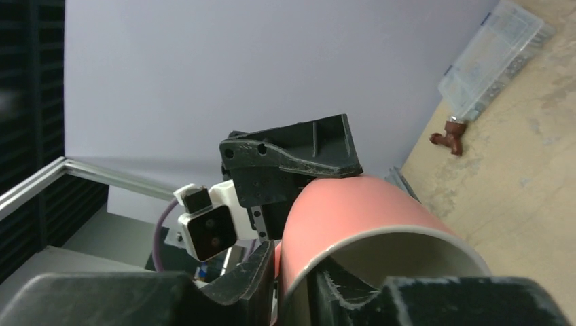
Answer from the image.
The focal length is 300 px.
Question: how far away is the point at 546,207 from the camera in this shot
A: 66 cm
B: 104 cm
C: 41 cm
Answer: C

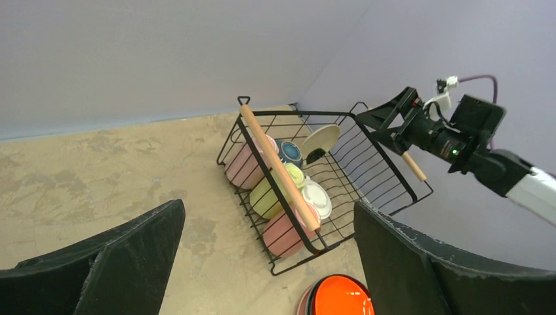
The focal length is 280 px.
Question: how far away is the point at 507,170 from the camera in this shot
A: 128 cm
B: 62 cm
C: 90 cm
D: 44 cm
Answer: D

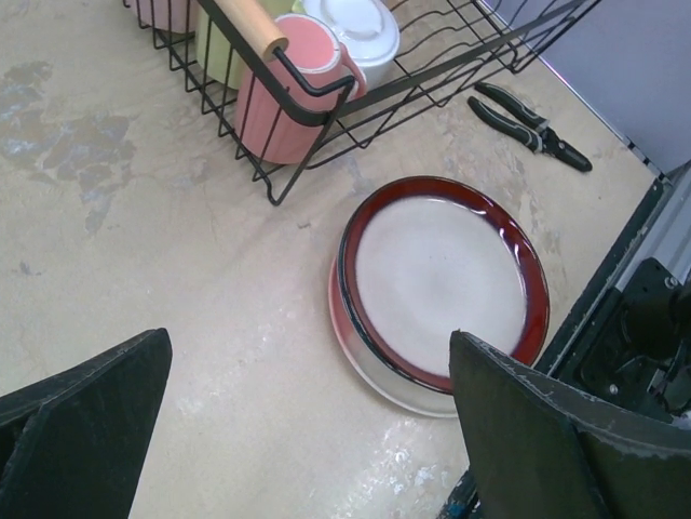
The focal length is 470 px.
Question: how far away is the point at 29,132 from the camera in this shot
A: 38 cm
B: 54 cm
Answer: A

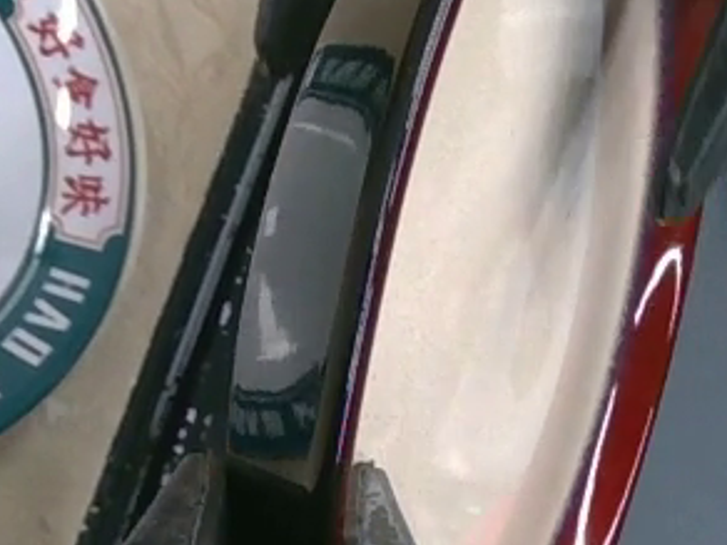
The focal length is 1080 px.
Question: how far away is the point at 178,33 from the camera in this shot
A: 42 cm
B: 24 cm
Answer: A

